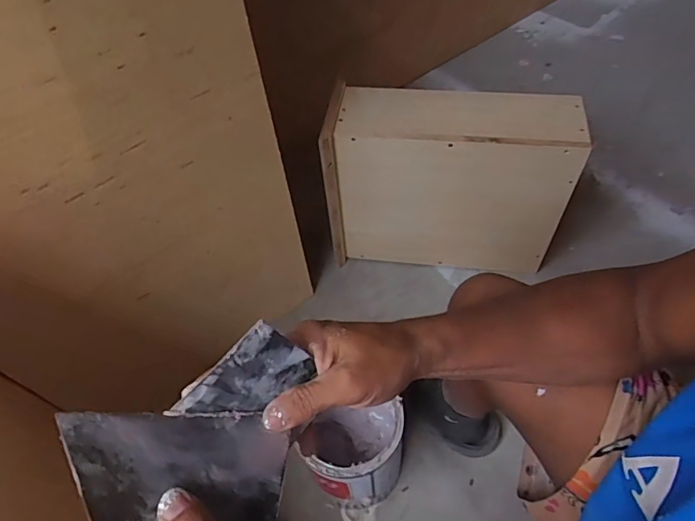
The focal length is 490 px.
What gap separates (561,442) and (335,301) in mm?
631

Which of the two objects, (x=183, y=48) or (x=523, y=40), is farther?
(x=523, y=40)

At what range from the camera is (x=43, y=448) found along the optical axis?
2.322 feet

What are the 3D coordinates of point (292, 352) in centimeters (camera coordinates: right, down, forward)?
(-3.6, 6.1, 32.1)

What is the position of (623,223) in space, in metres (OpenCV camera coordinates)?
(0.625, -0.083, 1.097)

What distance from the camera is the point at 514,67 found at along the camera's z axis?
157.0cm

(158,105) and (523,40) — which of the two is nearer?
(158,105)

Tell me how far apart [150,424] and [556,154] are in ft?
2.455

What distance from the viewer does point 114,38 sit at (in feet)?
1.605

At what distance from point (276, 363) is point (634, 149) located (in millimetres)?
1323

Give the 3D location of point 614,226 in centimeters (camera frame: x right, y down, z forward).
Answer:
(60.2, -7.7, 109.6)

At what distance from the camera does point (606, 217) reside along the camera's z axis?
3.638 ft

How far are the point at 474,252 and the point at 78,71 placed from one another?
80.4cm

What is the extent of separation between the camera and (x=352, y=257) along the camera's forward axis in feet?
3.682

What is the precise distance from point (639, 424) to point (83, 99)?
0.633m

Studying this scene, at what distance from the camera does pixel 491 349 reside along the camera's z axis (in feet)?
1.231

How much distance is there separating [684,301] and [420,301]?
0.697 meters

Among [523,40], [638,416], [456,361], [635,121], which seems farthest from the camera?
[523,40]

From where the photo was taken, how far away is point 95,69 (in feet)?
1.638

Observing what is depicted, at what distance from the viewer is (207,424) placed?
0.310m

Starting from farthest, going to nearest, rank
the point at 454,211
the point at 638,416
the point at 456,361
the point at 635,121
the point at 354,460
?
the point at 635,121
the point at 454,211
the point at 354,460
the point at 638,416
the point at 456,361

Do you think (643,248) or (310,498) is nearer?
(310,498)

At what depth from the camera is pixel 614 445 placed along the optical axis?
1.469 ft
